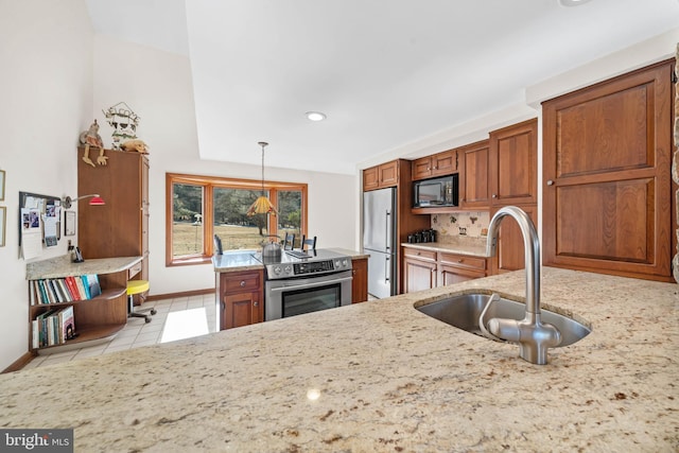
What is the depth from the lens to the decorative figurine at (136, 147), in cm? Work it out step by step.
Edge pixels: (120, 144), (149, 149)
Actual size across the view: about 34.0 cm
Size in pixels = sqrt((149 - 120)^2 + (149 - 144)^2) = 29 px
Focal length: about 270 px
Depth = focal length * actual size / size in pixels = 270 * 34.0 / 29 = 316.6 cm
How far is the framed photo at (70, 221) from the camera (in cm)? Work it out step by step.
Edge pixels: (70, 210), (70, 236)
Actual size across the view: about 27.0 cm
Size in pixels = 236 - 210 = 26 px
Depth = focal length * actual size / size in pixels = 270 * 27.0 / 26 = 280.4 cm
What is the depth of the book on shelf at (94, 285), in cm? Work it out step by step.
Edge pixels: (91, 274), (96, 296)
Actual size across the view: about 21.9 cm
Size in pixels = sqrt((96 - 91)^2 + (296 - 274)^2) = 23 px
Depth = focal length * actual size / size in pixels = 270 * 21.9 / 23 = 257.1 cm
